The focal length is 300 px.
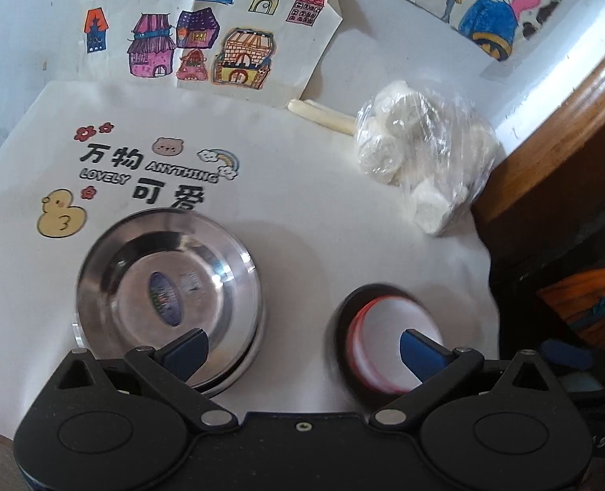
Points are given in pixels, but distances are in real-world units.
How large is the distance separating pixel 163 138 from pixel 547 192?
580 millimetres

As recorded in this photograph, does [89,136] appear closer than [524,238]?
Yes

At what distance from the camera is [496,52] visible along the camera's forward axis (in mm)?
304

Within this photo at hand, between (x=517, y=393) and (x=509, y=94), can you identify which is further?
(x=509, y=94)

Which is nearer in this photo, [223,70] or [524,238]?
[223,70]

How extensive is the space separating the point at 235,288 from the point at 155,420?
0.20m

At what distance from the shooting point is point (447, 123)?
31.0 centimetres

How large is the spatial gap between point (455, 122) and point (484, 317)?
271mm

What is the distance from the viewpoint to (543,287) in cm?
57.3

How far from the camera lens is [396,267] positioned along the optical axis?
1.147 feet

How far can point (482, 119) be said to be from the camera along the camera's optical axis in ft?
1.16

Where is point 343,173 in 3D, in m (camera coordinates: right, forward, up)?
(0.055, 0.397, 0.098)

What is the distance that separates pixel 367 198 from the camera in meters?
0.39

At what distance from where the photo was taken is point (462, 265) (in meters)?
0.39

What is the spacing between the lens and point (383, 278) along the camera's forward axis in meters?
0.34

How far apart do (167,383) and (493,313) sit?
447mm

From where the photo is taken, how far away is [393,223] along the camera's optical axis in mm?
385

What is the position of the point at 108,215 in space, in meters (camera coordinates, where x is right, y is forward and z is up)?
(-0.199, 0.258, 0.033)

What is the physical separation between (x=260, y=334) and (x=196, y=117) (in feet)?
0.98

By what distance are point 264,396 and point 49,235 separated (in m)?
0.27

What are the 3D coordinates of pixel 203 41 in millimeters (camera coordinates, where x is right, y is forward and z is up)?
(-135, 322, 284)

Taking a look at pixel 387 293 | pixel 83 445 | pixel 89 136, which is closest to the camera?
pixel 83 445

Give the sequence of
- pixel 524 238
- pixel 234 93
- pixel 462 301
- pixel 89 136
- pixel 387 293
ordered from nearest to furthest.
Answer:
pixel 387 293 < pixel 89 136 < pixel 462 301 < pixel 234 93 < pixel 524 238
